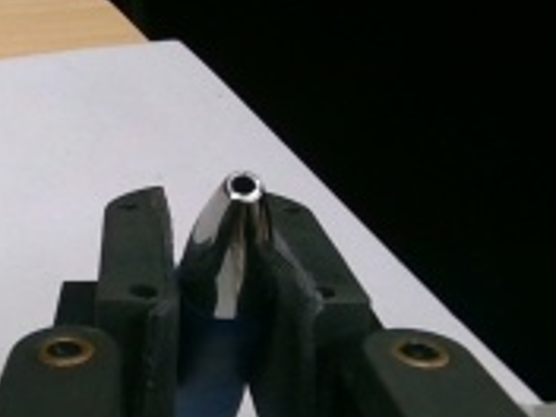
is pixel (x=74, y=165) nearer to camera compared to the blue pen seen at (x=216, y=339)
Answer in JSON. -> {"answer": false}
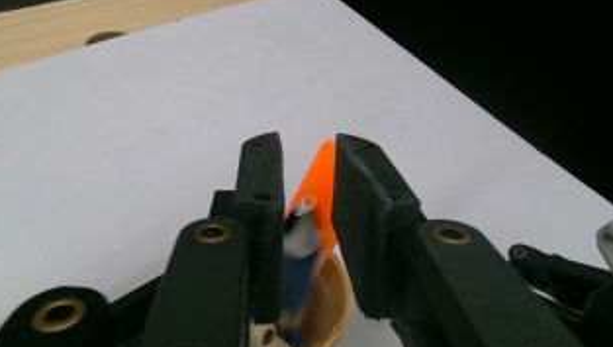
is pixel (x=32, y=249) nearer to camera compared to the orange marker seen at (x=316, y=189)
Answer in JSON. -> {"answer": false}
